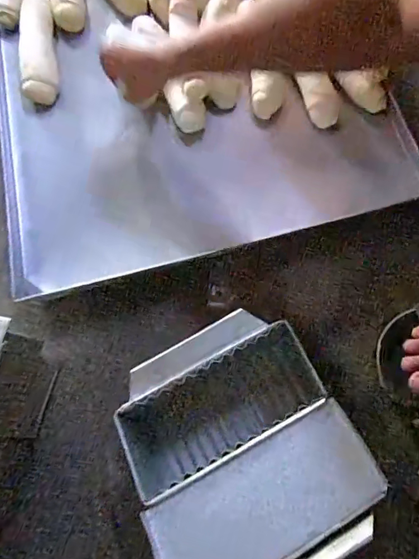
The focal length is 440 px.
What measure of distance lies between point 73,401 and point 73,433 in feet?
0.112

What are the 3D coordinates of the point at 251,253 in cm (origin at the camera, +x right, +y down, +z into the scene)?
(5.4, -3.4, 54.7)

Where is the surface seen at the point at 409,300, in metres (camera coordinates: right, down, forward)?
(0.242, 0.025, 0.519)

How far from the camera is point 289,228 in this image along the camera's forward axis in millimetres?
621

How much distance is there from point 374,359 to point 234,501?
0.719 feet

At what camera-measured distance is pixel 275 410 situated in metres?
0.518

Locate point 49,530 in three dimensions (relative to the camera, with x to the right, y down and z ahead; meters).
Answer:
(-0.173, 0.275, 0.545)

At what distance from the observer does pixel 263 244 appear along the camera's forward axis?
548 mm

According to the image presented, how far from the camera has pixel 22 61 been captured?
0.651 metres

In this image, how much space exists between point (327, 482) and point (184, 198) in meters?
0.385

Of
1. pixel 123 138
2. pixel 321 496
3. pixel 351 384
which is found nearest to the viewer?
pixel 321 496

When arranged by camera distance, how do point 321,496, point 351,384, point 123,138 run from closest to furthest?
point 321,496 < point 351,384 < point 123,138

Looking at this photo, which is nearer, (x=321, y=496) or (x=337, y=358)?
(x=321, y=496)

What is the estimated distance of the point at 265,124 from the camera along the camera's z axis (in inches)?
24.51

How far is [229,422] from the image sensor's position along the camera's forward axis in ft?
1.706

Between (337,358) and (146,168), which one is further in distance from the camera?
(146,168)

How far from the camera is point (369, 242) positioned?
537 millimetres

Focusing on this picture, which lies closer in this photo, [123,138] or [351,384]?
[351,384]

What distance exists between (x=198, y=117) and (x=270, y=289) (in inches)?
10.58

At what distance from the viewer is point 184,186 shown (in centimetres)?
61.8

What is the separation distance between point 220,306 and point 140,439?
170mm

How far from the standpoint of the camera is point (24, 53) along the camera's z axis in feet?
2.139

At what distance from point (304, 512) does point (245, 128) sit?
478 millimetres
